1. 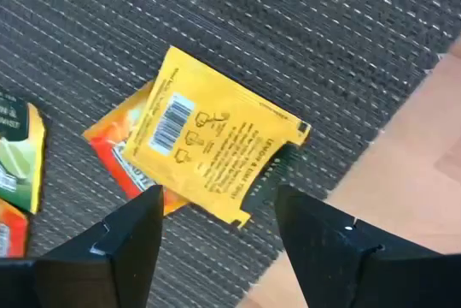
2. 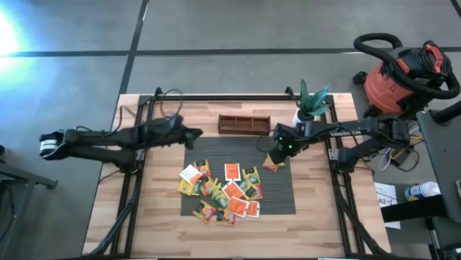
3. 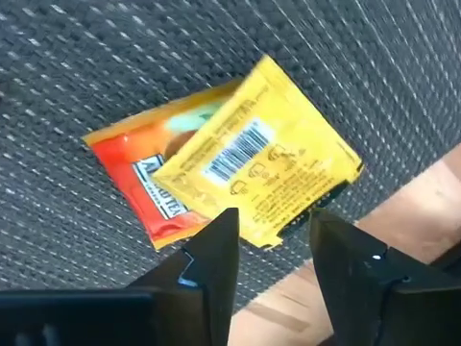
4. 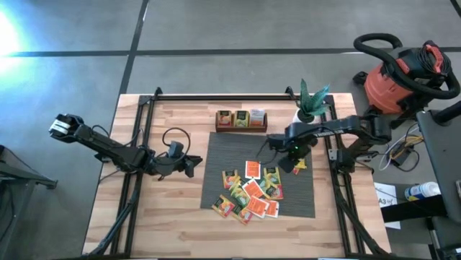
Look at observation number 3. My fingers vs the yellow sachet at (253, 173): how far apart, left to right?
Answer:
left by 0.9 cm
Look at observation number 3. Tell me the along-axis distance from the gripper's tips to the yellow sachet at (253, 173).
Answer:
3.1 cm
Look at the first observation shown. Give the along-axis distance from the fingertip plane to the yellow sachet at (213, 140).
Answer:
3.6 cm
